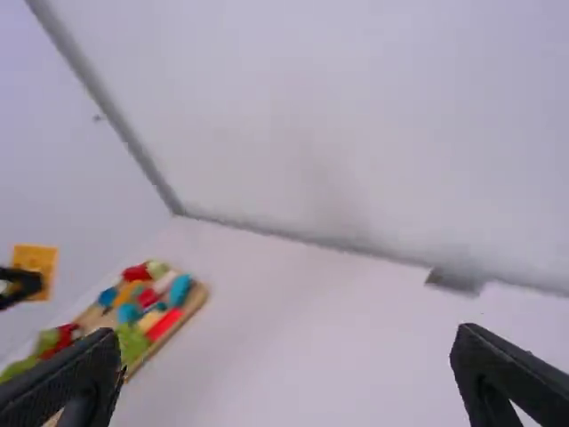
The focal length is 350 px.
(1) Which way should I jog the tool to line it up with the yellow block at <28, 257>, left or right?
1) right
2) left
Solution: 2
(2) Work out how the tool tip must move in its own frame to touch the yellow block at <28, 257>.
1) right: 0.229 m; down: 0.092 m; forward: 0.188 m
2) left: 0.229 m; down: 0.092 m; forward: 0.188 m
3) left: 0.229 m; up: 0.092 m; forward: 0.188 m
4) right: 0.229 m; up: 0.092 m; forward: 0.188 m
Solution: 2
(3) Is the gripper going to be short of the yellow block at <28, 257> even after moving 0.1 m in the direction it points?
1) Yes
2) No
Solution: 1
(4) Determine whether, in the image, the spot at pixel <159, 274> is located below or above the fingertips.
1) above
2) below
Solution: 1
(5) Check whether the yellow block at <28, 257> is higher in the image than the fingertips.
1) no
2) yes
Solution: 2
